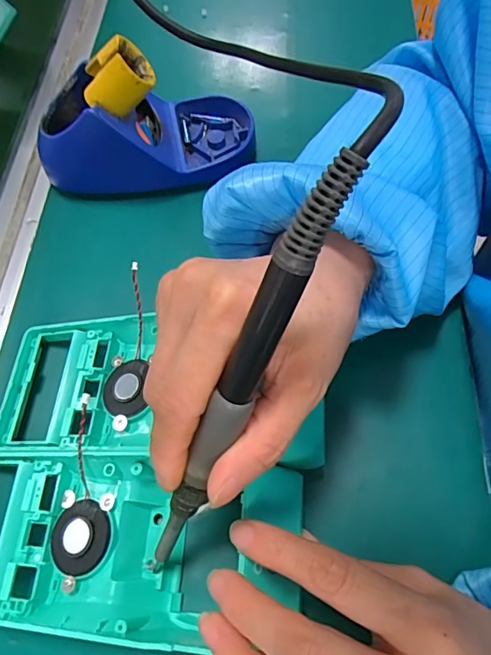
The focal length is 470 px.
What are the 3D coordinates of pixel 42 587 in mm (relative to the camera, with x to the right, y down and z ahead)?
(-101, 130, 237)

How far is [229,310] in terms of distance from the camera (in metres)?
0.160

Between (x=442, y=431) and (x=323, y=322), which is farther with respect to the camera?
(x=442, y=431)

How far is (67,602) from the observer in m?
0.232

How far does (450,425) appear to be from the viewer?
282mm

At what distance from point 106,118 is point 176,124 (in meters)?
0.077

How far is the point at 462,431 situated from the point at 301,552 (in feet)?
0.480

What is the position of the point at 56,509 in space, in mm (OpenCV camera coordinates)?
(-100, 96, 251)

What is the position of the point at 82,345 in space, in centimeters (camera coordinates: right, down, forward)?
(-10.0, 1.1, 29.1)

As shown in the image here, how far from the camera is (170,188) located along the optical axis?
1.171ft

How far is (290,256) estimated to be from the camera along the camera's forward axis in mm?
132

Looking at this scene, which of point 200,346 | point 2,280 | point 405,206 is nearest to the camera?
point 200,346

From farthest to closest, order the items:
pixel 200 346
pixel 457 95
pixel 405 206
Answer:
pixel 457 95, pixel 405 206, pixel 200 346

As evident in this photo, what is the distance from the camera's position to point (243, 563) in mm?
200

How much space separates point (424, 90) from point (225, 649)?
284 mm

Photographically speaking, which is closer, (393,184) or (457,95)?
(393,184)

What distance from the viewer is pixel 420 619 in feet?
0.554

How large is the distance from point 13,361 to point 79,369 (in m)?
0.050

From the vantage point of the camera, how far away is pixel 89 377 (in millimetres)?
281

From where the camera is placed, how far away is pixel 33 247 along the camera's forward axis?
0.349 m

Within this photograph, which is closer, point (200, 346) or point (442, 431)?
point (200, 346)

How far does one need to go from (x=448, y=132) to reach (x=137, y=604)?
11.70 inches

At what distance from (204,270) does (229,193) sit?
2.59 inches
